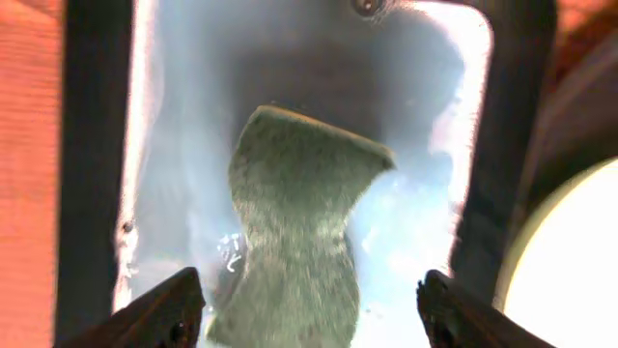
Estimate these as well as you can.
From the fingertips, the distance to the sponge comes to 0.05 metres.
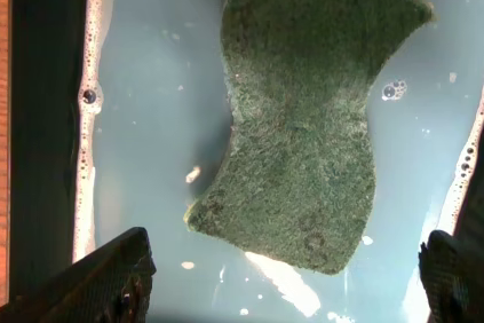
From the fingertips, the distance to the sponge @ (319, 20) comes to 0.08 metres.
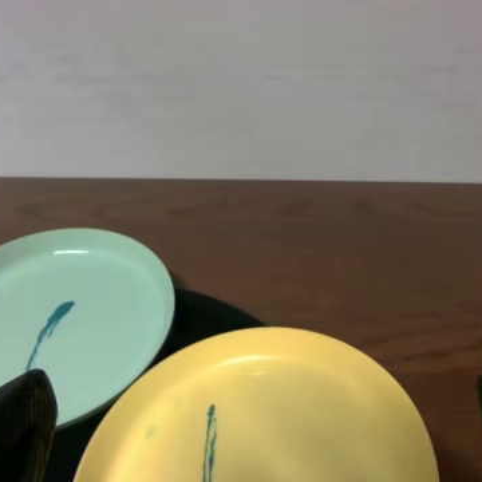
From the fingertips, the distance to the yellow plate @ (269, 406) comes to 0.18 metres.
